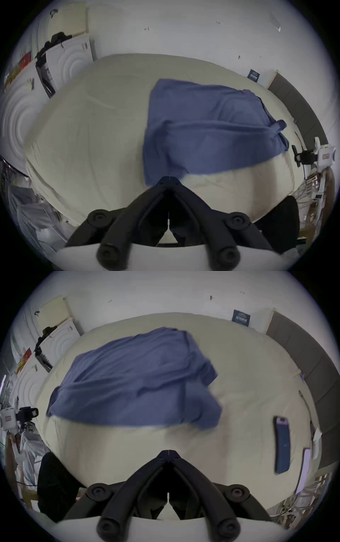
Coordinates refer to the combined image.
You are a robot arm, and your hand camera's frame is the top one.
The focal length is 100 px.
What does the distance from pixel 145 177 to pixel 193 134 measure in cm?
14.2

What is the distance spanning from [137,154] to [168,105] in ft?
0.548

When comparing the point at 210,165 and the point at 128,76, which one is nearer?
the point at 210,165

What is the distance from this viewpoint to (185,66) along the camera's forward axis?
522 mm

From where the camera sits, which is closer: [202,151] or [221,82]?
[202,151]

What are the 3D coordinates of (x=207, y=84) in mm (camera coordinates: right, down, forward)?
(177, -245, 408)

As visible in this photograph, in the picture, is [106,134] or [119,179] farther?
[106,134]

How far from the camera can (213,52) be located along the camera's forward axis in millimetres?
714

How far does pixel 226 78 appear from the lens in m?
0.532

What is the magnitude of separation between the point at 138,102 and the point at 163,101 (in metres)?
0.072

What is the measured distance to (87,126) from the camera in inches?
8.42

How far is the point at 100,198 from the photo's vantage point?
135mm

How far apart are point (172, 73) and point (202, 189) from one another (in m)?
0.475

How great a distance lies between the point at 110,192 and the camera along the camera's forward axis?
14.6 cm

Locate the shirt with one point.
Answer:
(207, 127)

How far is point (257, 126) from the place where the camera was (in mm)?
274

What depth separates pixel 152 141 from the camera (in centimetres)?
21.4

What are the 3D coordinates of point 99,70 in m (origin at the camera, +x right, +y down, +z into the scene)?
(-0.429, -0.395, 0.420)
